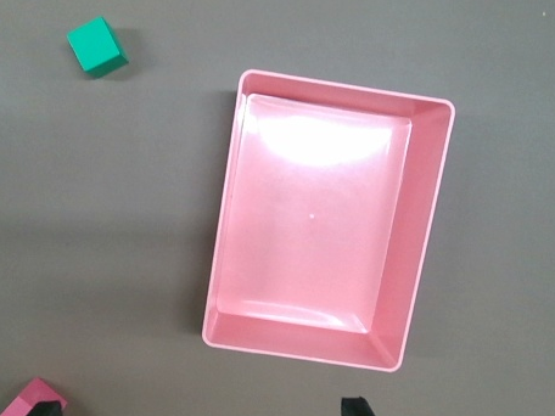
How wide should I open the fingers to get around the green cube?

5.2cm

